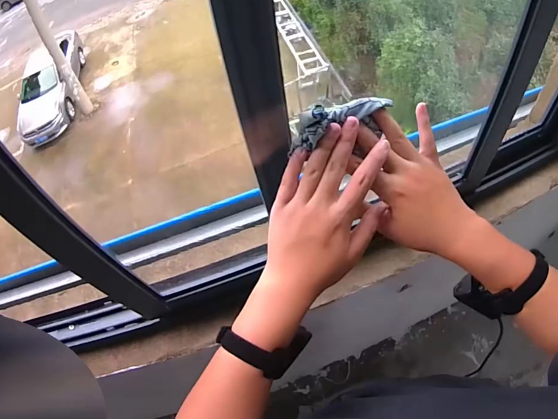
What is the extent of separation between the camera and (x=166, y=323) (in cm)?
62.4

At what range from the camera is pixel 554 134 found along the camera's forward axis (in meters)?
0.615

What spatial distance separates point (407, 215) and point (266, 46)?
211mm

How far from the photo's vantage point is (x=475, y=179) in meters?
0.596

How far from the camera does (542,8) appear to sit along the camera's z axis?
0.287m

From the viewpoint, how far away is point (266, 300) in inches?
14.26

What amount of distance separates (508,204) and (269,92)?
0.563 metres

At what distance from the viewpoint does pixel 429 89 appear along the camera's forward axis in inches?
178.98

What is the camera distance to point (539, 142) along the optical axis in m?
0.642

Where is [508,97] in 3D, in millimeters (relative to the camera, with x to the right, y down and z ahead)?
(304, -143, 412)

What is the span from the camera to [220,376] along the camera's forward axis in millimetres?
344

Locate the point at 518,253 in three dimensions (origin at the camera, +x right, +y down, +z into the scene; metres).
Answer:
(0.251, 0.056, 0.339)

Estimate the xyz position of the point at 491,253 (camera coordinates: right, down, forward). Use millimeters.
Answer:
(218, 53, 343)

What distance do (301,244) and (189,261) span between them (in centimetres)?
39.4

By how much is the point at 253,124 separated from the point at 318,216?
0.348ft

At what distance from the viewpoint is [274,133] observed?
36.8cm

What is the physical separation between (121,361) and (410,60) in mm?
5173
